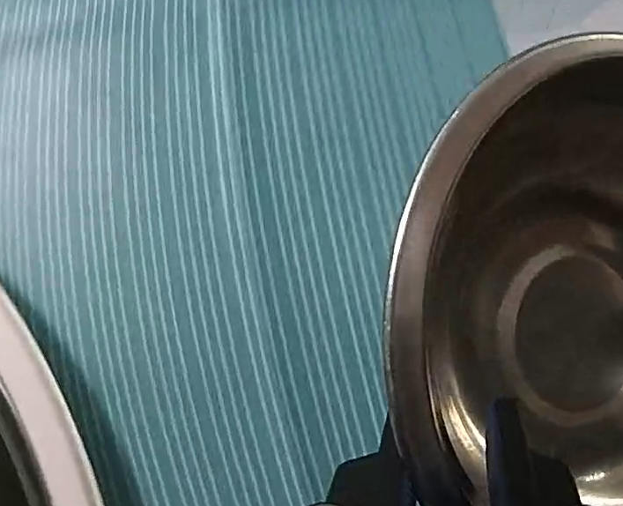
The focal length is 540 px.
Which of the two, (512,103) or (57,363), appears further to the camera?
(57,363)

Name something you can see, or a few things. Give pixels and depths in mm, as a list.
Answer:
- steel bowl (614, 300): 149 mm

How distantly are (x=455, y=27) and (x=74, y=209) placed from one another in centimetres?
15.7

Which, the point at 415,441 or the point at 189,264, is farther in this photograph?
the point at 189,264

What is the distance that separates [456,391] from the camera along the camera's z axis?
12.8 cm

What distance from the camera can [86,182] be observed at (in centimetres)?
17.4

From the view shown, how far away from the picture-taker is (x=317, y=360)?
6.61 inches

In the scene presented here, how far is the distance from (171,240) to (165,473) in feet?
0.239

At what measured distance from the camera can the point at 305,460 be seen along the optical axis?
0.525ft

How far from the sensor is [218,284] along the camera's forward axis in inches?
6.70

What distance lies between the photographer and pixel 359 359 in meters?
0.169

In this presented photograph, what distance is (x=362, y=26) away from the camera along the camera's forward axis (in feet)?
0.639

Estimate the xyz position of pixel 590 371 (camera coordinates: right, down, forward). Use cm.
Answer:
(8.2, 3.6, 14.4)

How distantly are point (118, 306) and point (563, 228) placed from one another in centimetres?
13.9

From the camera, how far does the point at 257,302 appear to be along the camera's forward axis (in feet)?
0.558

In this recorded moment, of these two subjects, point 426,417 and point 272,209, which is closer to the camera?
point 426,417

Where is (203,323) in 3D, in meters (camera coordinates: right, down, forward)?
(-0.034, 0.021, 0.167)

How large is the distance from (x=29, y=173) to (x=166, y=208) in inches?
2.19
